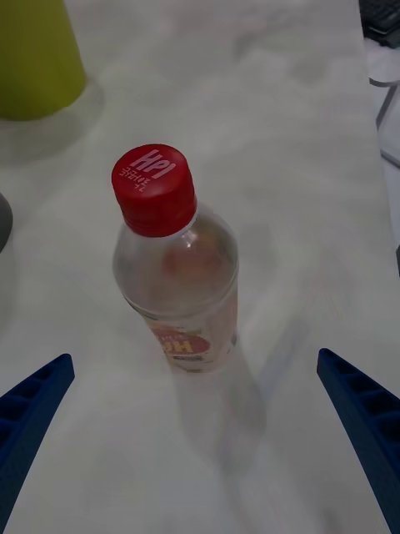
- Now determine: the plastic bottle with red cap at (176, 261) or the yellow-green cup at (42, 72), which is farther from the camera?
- The yellow-green cup
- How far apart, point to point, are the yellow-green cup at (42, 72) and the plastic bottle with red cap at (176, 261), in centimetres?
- 44.3 centimetres
